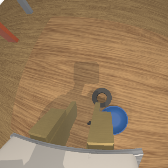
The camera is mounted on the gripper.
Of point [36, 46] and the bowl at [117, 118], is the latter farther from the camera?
no
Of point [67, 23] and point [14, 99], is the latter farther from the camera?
yes
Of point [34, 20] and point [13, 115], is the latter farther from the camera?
no
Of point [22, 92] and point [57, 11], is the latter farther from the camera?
yes
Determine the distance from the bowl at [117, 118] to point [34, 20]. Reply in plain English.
The bowl at [117, 118] and point [34, 20] sit about 1.962 metres from each other.
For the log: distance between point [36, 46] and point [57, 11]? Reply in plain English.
The distance separating point [36, 46] and point [57, 11] is roughly 1.450 metres.
